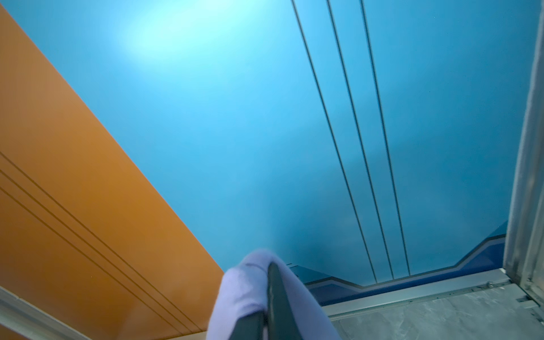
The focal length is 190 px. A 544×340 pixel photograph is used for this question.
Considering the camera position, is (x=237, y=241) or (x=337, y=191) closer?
(x=337, y=191)

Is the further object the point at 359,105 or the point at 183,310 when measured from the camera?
the point at 183,310

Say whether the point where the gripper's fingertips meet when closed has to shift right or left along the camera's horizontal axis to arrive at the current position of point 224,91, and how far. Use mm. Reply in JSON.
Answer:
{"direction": "left", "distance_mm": 58}

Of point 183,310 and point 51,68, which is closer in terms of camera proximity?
point 51,68

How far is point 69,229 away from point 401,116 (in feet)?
2.192

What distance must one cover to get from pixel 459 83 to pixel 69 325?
3.650 feet

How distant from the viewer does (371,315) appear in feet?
1.388

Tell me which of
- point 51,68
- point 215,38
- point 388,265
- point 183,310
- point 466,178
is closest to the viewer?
point 215,38

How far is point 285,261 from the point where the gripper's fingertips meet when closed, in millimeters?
376

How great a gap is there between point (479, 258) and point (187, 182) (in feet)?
2.020

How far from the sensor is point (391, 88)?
26.3 centimetres

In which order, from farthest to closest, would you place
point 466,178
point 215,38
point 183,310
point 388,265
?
point 183,310
point 388,265
point 466,178
point 215,38

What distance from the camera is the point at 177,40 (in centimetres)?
24.7

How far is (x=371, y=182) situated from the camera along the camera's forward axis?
1.090 feet

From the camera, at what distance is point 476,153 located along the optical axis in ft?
0.987

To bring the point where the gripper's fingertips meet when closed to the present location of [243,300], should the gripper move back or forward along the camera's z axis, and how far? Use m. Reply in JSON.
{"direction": "back", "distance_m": 0.025}

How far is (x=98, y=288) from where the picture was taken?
50.8cm

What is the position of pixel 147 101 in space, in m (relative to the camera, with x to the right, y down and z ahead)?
(-0.176, -0.087, 0.283)

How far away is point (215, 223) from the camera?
389 millimetres

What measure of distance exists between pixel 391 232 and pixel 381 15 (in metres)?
0.352

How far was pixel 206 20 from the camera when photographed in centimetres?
23.6

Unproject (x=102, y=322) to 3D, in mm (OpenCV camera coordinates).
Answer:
(-503, 457, 588)

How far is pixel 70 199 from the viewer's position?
37.4cm

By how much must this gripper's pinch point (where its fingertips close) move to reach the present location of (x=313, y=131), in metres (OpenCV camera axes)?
(0.075, -0.098, 0.201)

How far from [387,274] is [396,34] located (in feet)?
1.493

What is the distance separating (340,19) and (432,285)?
1.765 ft

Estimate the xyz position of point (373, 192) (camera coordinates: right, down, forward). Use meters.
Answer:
(0.194, 0.048, 0.341)
